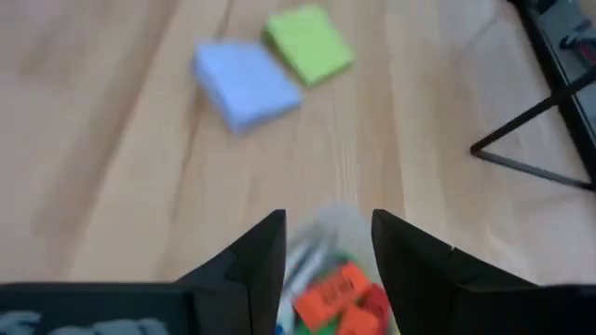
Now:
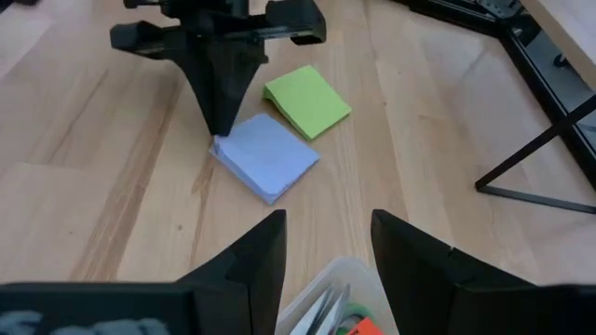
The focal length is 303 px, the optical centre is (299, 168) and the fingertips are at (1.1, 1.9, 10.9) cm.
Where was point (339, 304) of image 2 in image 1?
[324, 250]
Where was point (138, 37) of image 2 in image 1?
out of view
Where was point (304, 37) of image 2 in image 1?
out of view
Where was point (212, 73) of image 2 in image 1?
out of view
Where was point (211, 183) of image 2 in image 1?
[200, 118]
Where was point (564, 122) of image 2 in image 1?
[564, 91]
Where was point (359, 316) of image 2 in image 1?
[344, 260]
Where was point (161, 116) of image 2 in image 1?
[149, 44]
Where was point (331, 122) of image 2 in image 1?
[332, 67]
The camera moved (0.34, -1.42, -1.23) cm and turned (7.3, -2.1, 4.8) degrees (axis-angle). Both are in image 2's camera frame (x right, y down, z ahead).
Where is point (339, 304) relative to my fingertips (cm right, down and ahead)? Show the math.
Match in image 1: (324, 250)
Lens distortion: small, but the point shifts too little to triangulate reliably
Depth ≈ 21.2 cm
Right of the camera = (x - centre x) × depth / focal length = (339 - 299) × 21.2 / 303 = 2.8 cm
Down from the camera = (y - centre y) × depth / focal length = (304 - 168) × 21.2 / 303 = 9.5 cm
Offset = (right, down, depth) - fingertips = (2.8, 9.5, 21.2) - (1.1, 1.9, 10.9) = (1.7, 7.6, 10.3) cm
Between the fingers? no
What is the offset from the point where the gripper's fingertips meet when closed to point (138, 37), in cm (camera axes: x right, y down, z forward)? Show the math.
Match in image 1: out of view, so can't triangulate
Depth ≈ 24.9 cm
Right of the camera ≈ -13.4 cm
Down from the camera ≈ -10.9 cm
Offset = (right, down, depth) - fingertips = (-13.4, -10.9, 24.9) - (1.1, 1.9, 10.9) = (-14.5, -12.8, 14.0) cm
Between the fingers? no
